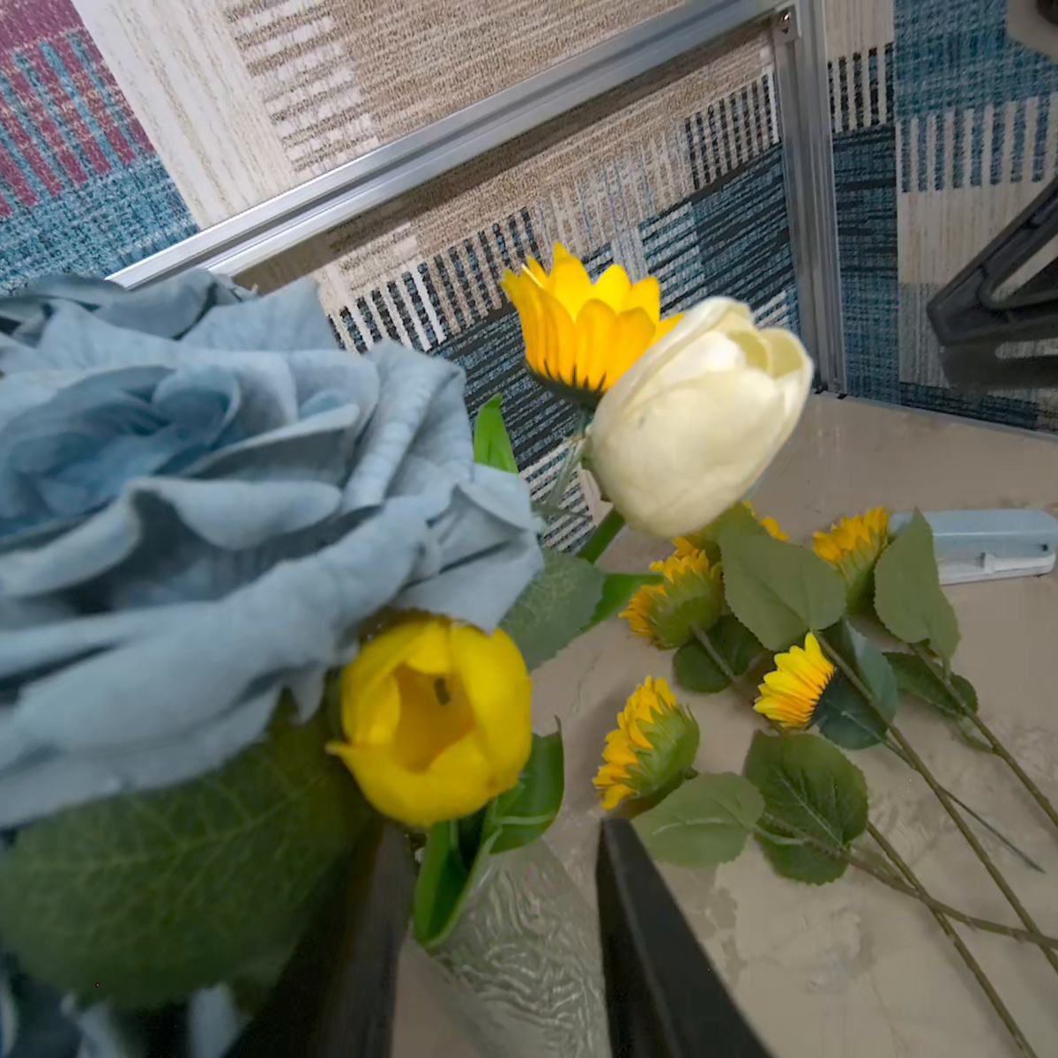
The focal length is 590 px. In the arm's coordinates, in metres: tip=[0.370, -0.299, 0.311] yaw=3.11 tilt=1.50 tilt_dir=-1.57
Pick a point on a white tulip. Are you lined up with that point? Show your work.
White tulip: pixel (694, 424)
Spot straight below the gripper: (517, 848)
Error right in the picture ≈ 0.048 m
Error up in the picture ≈ 0.052 m
Picture right, in the arm's axes = (cos(yaw), sin(yaw)) = (cos(3.11), sin(3.11)) = (-1.000, 0.032)
Picture up, in the arm's axes = (-sin(yaw), cos(yaw)) = (-0.032, -1.000)
Move = error right · picture right + error up · picture up = 0.048 · (-1.000, 0.032) + 0.052 · (-0.032, -1.000) = (-0.050, -0.050) m
Target = tip + move = (0.370, -0.299) + (-0.050, -0.050) = (0.320, -0.349) m
Length of the move = √((-0.050)² + (-0.050)²) = 0.071 m
Lined up (within 0.02 m)? 0.071 ≥ 0.02, so no
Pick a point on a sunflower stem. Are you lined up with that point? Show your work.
Sunflower stem: pixel (935, 663)
Spot straight below the gripper: (517, 848)
Error right in the picture ≈ 0.192 m
Error up in the picture ≈ 0.230 m
Picture right, in the arm's axes = (cos(yaw), sin(yaw)) = (cos(3.11), sin(3.11)) = (-1.000, 0.032)
Picture up, in the arm's axes = (-sin(yaw), cos(yaw)) = (-0.032, -1.000)
Move = error right · picture right + error up · picture up = 0.192 · (-1.000, 0.032) + 0.230 · (-0.032, -1.000) = (-0.199, -0.224) m
Target = tip + move = (0.370, -0.299) + (-0.199, -0.224) = (0.171, -0.523) m
Length of the move = √((-0.199)² + (-0.224)²) = 0.300 m
Lined up (within 0.02 m)? 0.300 ≥ 0.02, so no
